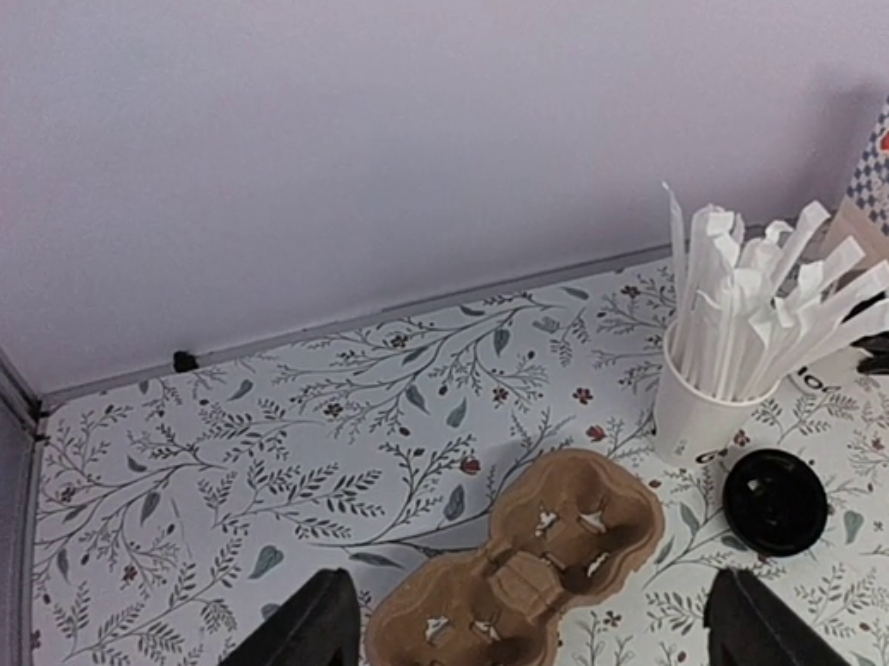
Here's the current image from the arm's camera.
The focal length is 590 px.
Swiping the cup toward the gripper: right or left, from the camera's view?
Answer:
left
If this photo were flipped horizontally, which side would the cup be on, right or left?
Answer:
left
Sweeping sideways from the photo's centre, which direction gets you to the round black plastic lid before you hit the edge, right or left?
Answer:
right
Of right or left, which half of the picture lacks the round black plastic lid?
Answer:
left
